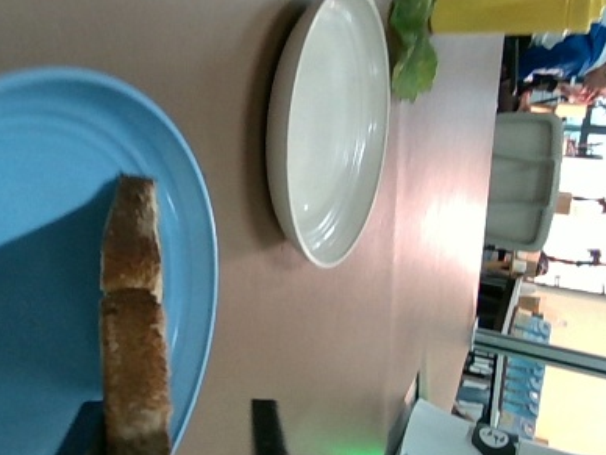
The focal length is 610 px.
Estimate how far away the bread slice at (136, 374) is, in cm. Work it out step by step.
Physical span ≈ 1.6 cm
Opposite edges: (103, 376), (167, 374)
Span in pixels = √((167 − 103)² + (376 − 374)²) = 64 px
Distance = focal length × physical span ÷ span in pixels = 610 × 1.6 ÷ 64 = 15.2 cm
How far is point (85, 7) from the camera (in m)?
0.239
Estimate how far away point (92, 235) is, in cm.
24.4
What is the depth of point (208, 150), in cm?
32.9
